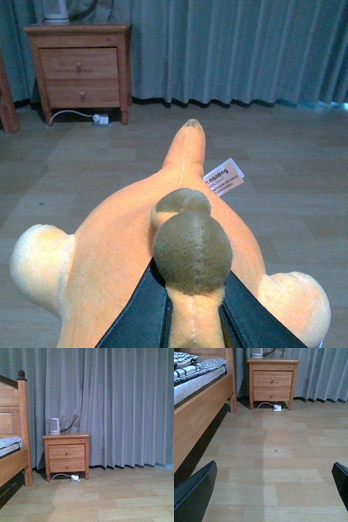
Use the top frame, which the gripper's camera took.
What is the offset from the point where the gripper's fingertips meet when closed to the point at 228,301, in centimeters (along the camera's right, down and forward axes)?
(1.2, 0.8, -3.0)

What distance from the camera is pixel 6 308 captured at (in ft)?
2.088

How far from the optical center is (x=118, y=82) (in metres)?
1.509

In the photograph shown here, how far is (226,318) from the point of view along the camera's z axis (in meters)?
0.068

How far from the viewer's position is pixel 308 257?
81.8 cm

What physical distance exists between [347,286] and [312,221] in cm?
23.2

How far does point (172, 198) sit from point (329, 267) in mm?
849

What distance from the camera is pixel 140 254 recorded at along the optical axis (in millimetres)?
93

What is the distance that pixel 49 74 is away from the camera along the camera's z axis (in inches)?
57.27

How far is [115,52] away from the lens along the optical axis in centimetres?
143.9

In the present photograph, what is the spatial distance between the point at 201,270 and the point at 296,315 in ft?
0.323

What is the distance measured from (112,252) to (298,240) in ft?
2.863

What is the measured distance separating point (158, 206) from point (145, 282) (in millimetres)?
30

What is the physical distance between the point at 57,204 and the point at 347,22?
5.906ft

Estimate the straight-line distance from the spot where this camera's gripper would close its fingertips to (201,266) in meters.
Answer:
0.031

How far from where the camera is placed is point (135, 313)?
6.5cm

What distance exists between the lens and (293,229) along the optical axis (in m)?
0.907

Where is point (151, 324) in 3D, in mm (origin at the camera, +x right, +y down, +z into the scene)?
(-5, 33, 63)

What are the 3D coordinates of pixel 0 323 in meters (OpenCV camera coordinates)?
(-0.383, 0.331, 0.605)

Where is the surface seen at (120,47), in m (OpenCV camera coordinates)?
(-0.268, -0.631, 1.432)
